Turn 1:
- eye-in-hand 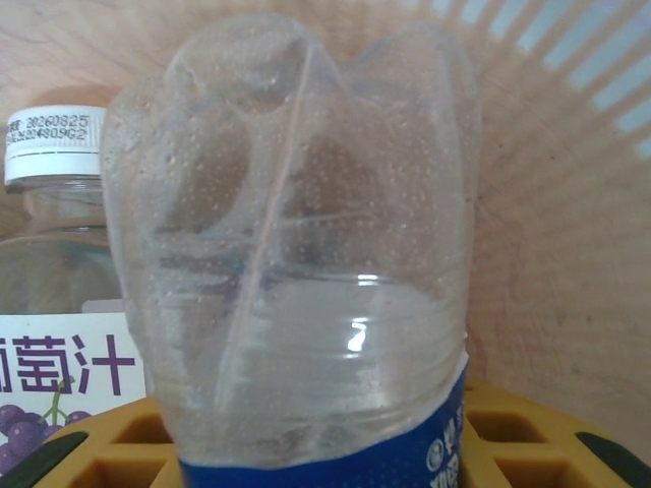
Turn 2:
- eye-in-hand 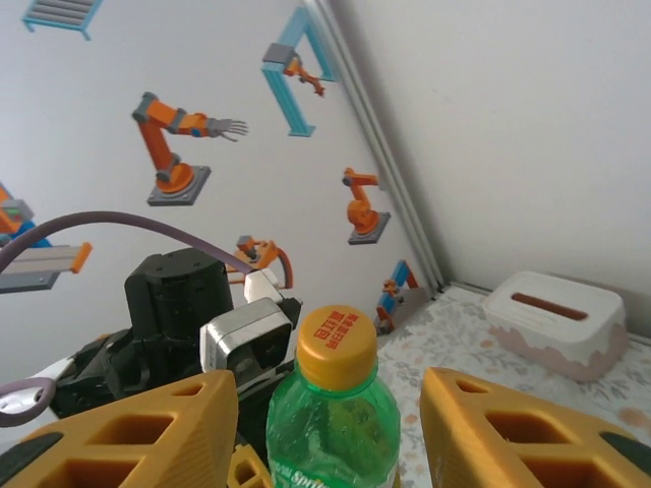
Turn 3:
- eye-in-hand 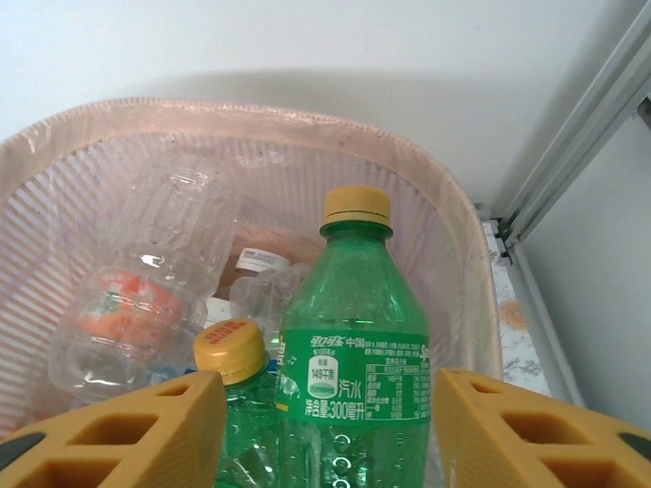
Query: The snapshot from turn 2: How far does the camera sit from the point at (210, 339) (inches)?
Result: ~8 inches
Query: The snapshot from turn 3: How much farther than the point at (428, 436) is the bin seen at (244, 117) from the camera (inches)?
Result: ~2 inches
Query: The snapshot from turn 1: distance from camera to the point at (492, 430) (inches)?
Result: ~3 inches
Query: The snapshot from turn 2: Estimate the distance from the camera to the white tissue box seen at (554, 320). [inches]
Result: ~24 inches
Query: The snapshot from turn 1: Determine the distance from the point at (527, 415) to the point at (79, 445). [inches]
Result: ~3 inches
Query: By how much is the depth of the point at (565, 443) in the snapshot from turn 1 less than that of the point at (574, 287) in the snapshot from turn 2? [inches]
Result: 23 inches
